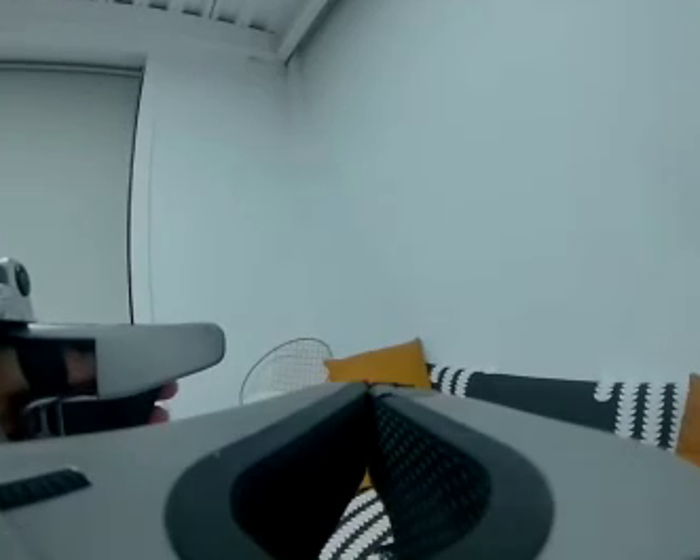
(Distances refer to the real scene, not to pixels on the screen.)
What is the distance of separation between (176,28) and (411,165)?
193.7 cm

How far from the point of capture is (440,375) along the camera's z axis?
1181 millimetres

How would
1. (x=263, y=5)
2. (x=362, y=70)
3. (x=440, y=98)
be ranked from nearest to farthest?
(x=440, y=98) → (x=362, y=70) → (x=263, y=5)

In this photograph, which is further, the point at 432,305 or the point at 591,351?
the point at 432,305

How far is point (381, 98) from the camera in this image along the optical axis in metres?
1.344

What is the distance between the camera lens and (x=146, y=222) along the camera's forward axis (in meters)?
1.609

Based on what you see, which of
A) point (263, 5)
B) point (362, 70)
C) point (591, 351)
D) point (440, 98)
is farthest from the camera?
point (263, 5)

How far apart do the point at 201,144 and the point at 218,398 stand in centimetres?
152.3

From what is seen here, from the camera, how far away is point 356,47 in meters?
1.467

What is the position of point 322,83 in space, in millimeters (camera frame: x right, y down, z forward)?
(-186, -1231, 1767)

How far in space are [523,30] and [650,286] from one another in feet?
2.847

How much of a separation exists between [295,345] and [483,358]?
1.226 meters

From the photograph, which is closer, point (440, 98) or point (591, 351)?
point (591, 351)

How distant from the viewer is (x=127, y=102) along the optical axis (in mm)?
1673

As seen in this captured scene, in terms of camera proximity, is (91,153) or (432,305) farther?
(91,153)

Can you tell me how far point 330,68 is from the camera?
1684 mm

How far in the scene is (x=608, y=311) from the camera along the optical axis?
2.333 ft

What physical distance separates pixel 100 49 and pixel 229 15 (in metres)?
0.926

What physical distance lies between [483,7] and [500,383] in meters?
1.338

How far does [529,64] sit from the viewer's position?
0.770 m

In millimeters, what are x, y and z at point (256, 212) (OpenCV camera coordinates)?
(-589, -415, 1935)

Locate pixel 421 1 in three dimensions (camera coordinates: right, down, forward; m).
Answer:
(0.316, -1.227, 1.064)

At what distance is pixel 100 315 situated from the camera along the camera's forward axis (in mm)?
1616
